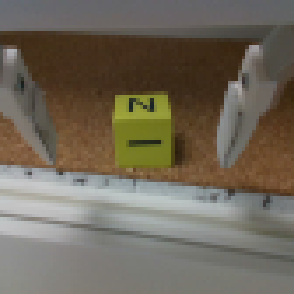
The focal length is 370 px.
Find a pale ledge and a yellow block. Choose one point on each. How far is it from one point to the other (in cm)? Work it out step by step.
Pale ledge: pixel (148, 183), depth ≈ 21.9 cm
Yellow block: pixel (145, 131), depth ≈ 21.1 cm
Offset in the image plane ≈ 3.1 cm
Depth offset = 21.9 - 21.1 = 0.8 cm
Straight-line distance = √(offset in the image plane² + depth offset²) = √(3.1² + 0.8²) = 3.2 cm
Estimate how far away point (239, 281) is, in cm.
17.7
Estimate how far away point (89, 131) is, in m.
0.264
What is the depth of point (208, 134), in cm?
25.6
